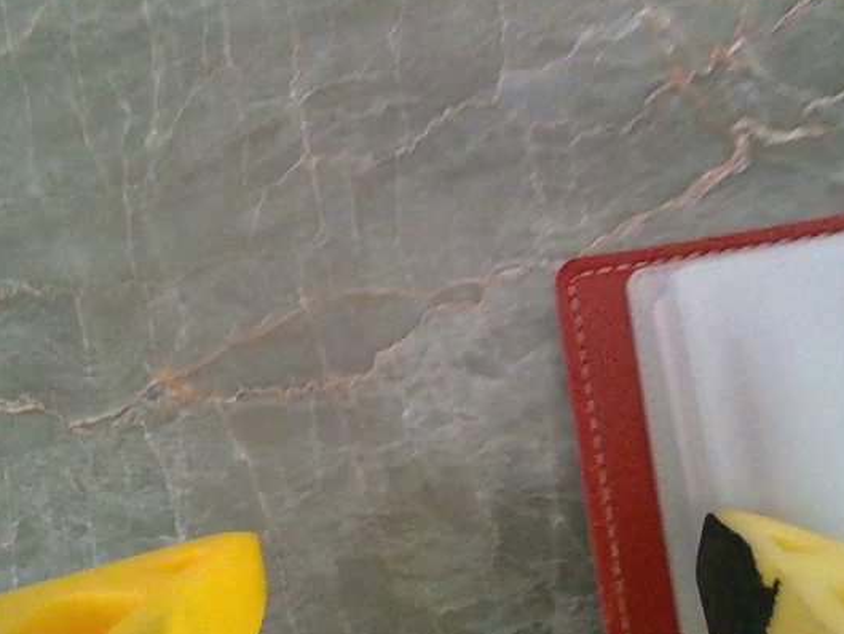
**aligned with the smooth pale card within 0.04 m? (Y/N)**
N

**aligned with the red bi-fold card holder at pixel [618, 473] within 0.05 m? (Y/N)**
Y

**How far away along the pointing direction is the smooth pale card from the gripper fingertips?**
0.016 m

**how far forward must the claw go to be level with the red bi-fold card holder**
0.017 m

